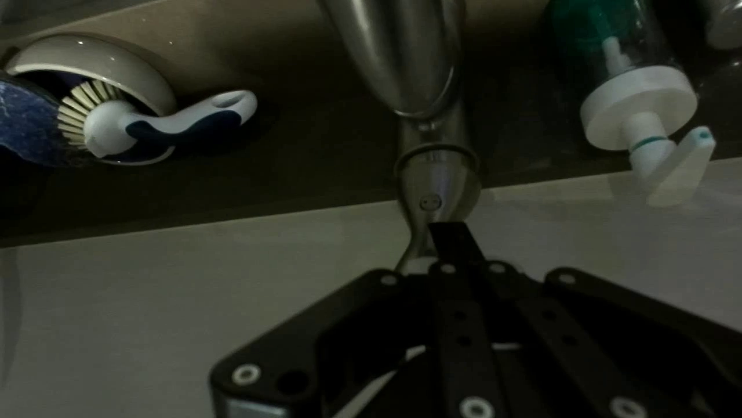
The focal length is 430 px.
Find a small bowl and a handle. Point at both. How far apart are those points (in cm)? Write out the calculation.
Small bowl: pixel (81, 56), depth ≈ 32.4 cm
Handle: pixel (217, 115), depth ≈ 35.2 cm
Gap across the image ≈ 10.1 cm
Depth gap = 35.2 - 32.4 = 2.8 cm
Distance = √(gap across the image² + depth gap²) = √(10.1² + 2.8²) = 10.5 cm
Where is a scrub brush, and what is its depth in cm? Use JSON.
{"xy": [101, 125], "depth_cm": 34.7}
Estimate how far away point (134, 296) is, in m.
0.390
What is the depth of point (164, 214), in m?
0.414
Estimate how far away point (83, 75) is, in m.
0.320
